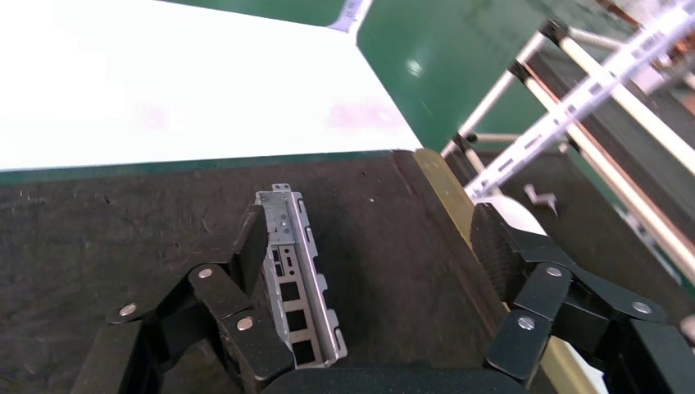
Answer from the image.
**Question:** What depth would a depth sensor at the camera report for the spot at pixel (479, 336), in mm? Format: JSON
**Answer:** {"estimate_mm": 290}

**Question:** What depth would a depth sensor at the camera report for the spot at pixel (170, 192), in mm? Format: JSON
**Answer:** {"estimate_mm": 265}

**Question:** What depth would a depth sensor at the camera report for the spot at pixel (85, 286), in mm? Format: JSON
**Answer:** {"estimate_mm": 207}

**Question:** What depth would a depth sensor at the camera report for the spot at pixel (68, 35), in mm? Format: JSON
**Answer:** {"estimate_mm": 420}

